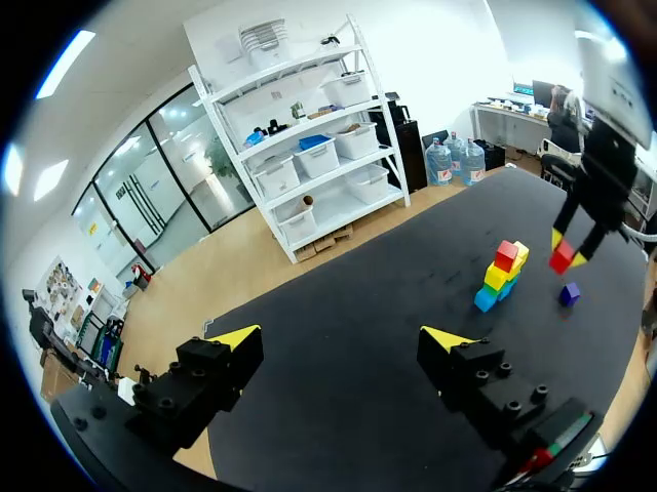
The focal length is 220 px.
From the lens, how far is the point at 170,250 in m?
2.58

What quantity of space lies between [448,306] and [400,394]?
0.17m

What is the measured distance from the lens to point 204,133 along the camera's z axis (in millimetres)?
2056

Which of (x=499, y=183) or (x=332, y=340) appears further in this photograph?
(x=499, y=183)

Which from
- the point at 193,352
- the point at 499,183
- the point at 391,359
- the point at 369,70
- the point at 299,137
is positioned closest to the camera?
the point at 193,352

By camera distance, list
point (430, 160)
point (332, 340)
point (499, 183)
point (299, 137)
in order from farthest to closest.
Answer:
point (430, 160) → point (299, 137) → point (499, 183) → point (332, 340)

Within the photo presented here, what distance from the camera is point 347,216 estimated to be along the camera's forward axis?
5.441 feet

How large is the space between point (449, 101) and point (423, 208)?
136.2 centimetres

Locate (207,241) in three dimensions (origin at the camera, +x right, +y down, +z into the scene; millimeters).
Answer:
(-1818, -130, 2616)

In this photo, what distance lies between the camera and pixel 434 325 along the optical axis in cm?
32.0

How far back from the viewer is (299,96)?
1.41m

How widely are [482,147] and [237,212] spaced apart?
3.15 metres

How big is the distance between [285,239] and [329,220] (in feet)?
1.20

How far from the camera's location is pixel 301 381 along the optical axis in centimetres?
31.5

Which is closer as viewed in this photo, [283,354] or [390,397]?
[390,397]

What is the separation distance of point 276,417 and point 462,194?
27.97 inches

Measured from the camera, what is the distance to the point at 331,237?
67.15 inches

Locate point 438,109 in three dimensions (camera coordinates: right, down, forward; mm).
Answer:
(1054, -1492, 1736)

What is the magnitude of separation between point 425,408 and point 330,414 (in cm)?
14.2

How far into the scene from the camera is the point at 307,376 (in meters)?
0.32

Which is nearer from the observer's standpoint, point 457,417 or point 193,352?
point 193,352

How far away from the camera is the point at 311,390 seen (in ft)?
0.98

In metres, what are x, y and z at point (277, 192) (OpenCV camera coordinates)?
(-0.412, -0.396, 1.385)
